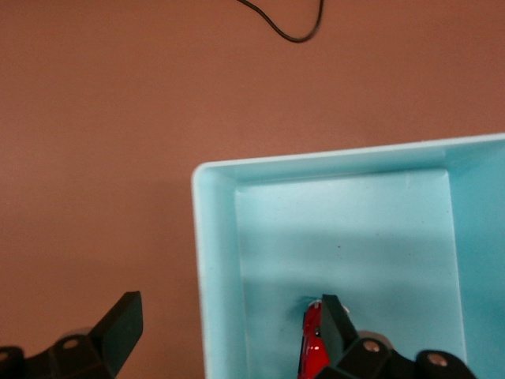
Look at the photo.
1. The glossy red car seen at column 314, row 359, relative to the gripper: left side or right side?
right
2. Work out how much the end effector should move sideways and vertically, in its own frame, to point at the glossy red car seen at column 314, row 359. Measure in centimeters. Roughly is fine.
right 7 centimeters, down 11 centimeters
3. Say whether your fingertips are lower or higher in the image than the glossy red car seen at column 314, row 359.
higher
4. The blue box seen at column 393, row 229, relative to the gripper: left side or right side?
right
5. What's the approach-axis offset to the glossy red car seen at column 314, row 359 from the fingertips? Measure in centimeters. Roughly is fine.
11 centimeters
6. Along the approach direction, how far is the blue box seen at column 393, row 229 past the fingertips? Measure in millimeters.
148 millimeters
